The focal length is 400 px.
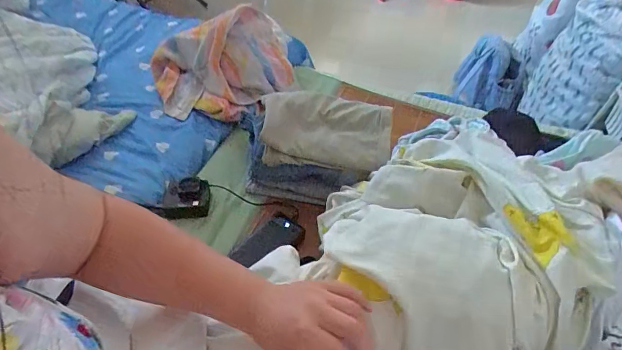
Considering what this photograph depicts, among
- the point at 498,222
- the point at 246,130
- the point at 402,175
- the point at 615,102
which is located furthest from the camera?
the point at 615,102

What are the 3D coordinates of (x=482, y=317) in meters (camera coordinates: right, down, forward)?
(0.174, 0.144, 0.400)

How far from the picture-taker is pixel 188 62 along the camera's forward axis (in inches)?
39.75

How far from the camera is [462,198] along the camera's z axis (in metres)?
0.571

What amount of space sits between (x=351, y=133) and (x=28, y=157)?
56.4 cm

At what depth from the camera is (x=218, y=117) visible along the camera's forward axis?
0.952 meters

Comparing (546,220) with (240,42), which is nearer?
(546,220)

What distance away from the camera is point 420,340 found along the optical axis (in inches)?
15.94

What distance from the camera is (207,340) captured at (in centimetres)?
42.0

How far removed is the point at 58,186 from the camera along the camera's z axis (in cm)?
36.1

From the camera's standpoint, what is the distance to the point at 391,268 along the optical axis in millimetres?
417

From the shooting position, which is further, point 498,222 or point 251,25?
point 251,25

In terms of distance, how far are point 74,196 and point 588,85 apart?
1595mm

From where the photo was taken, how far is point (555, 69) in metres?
1.506

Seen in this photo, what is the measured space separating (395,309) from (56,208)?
0.333 meters

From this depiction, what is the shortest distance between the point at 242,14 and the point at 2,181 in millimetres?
795

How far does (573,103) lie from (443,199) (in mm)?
1191

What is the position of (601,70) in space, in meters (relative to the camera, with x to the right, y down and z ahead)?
(0.980, -0.354, 1.336)

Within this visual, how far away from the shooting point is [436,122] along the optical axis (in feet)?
2.983

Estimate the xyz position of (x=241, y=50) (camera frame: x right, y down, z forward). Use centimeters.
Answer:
(-16.5, -29.6, 97.0)

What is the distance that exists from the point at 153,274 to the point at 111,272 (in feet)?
0.129

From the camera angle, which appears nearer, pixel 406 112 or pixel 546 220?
pixel 546 220

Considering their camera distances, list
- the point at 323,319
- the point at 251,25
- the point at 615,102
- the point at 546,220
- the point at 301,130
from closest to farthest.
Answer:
the point at 323,319
the point at 546,220
the point at 301,130
the point at 251,25
the point at 615,102
